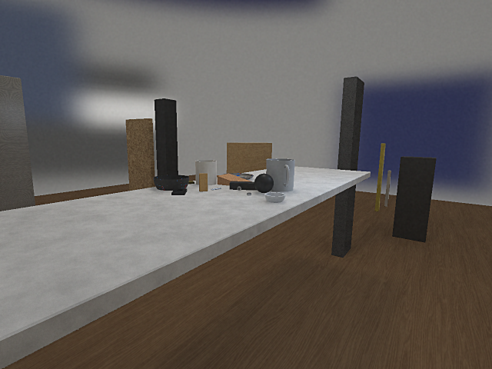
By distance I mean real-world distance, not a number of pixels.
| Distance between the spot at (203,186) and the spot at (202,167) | 13.1 centimeters |
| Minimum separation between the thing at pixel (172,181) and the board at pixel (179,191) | 1.0 centimeters |
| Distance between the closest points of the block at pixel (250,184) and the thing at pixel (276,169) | 2.2 centimeters |
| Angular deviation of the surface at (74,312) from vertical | 1 deg |
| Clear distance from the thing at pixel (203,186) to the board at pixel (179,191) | 4.0 centimeters |
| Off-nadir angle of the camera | 81 deg |
